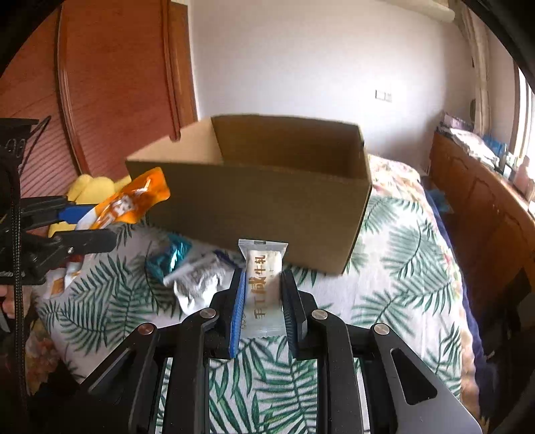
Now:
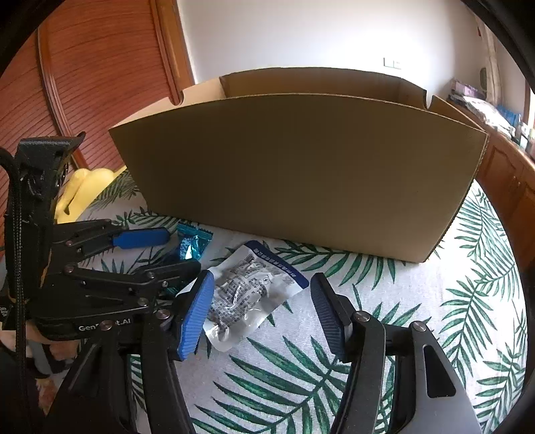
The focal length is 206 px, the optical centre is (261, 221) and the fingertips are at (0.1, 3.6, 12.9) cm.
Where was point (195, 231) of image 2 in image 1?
[180, 239]
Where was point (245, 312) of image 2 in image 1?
[204, 291]
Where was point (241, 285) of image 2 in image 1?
[205, 275]
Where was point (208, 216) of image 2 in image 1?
[190, 230]
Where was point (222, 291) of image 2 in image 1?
[193, 278]
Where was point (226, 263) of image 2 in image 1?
[198, 262]
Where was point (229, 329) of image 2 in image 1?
[194, 300]
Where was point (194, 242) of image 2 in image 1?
[179, 247]
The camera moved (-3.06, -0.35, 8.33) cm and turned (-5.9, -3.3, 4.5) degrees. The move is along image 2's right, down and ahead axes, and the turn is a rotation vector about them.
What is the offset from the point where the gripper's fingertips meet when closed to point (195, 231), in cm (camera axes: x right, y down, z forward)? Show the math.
In image 1: (180, 239)
Lens distortion: small
Corrected for the turn = (180, 239) rotated by (5.9, 3.3, -4.5) degrees = (195, 223)
Parallax in y = 223 - 231 = -8 px, too small to triangulate
Depth ~ 17.6 cm
Right of the camera ~ -5.9 cm
Down from the camera ~ 0.9 cm
From the fingertips = (right, down, depth) - fingertips = (-5.9, 0.9, 17.6) - (0.1, 3.6, 12.9) = (-6.0, -2.7, 4.7) cm
Between the fingers? no
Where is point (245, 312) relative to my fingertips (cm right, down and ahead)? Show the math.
In image 1: (204, 291)
Lens distortion: small
Corrected for the turn = (204, 291) rotated by (5.9, 3.3, -4.5) degrees = (223, 271)
Parallax in y = 271 - 312 = -41 px
Pixels from centre = 271 - 221 = 50 px
Depth = (focal length * move down - pixels from centre * move ahead) / parallax = (206 * (-0.35) - 50 * 8.33) / (-41) = (-72.1 - 416.5) / (-41) = -488.6 / (-41) = 11.9 cm
Right of the camera ~ -1.0 cm
Down from the camera ~ 5.7 cm
From the fingertips = (right, down, depth) - fingertips = (-1.0, 5.7, 11.9) - (0.1, 3.6, 12.9) = (-1.1, 2.1, -1.0) cm
Between the fingers? maybe
